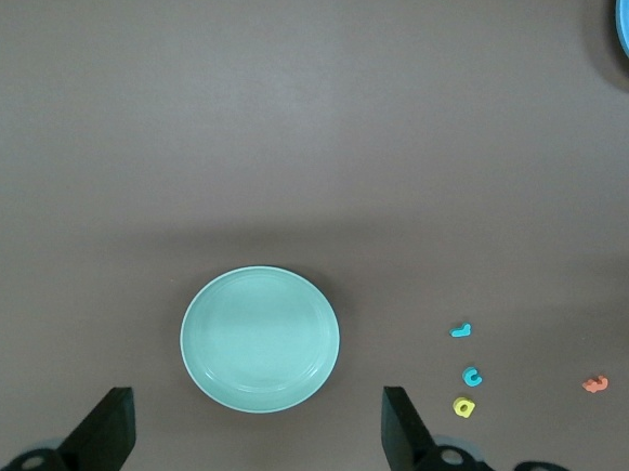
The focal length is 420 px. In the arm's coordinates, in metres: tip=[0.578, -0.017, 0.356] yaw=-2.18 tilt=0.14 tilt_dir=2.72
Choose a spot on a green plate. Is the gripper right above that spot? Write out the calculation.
Green plate: pixel (259, 329)
Spot straight below the gripper: (268, 221)
Offset right in the image ~ -0.016 m
Offset up in the image ~ -0.141 m
Image right, in the arm's axes = (cos(yaw), sin(yaw)) = (cos(-2.18), sin(-2.18)) = (-0.572, -0.820)
Image up, in the arm's axes = (-sin(yaw), cos(yaw)) = (0.820, -0.572)
Move = offset right * image right + offset up * image up = -0.016 * (-0.572, -0.820) + (-0.141) * (0.820, -0.572) = (-0.106, 0.094) m
Target = tip + move = (0.578, -0.017) + (-0.106, 0.094) = (0.472, 0.077) m
Length of the move = sqrt((-0.106)**2 + 0.094**2) = 0.142 m
Lined up (within 0.02 m)? 0.142 >= 0.02, so no
